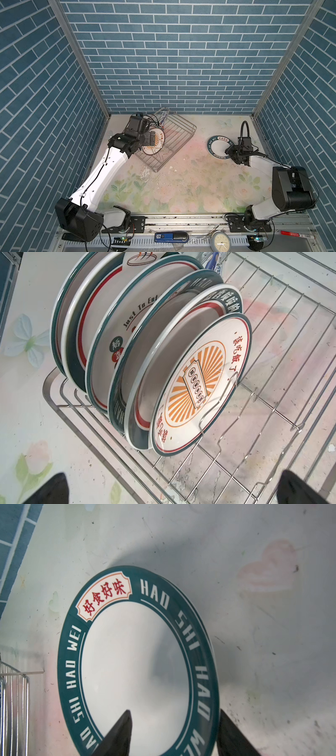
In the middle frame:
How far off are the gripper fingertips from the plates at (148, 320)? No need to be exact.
approx. 12 cm
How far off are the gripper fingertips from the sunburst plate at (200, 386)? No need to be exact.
approx. 17 cm
